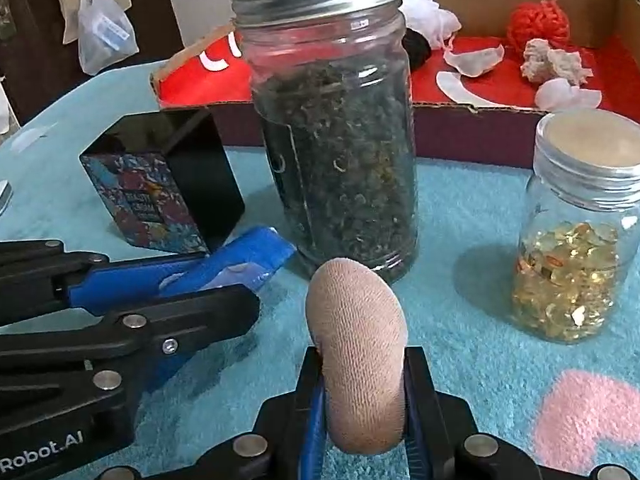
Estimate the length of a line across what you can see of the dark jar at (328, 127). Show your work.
Physical span: about 5.3 cm
Opposite edges: (264, 138), (411, 113)
Apparent span = sqrt((411 - 264)^2 + (138 - 113)^2) = 149 px
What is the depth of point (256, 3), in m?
0.11
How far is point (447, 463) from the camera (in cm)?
7.2
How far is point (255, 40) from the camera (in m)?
0.12
